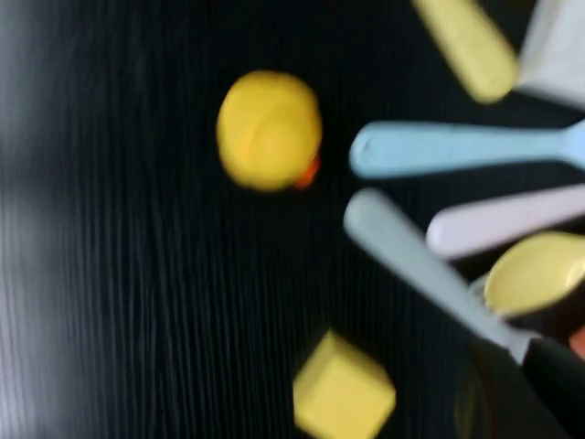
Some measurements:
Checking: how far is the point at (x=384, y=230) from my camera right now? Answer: roughly 299 millimetres
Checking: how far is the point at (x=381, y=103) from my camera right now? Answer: roughly 288 millimetres
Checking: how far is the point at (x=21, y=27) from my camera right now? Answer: roughly 270 millimetres
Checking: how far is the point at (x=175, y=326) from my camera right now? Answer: roughly 300 millimetres
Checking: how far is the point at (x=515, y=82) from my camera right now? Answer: roughly 295 millimetres
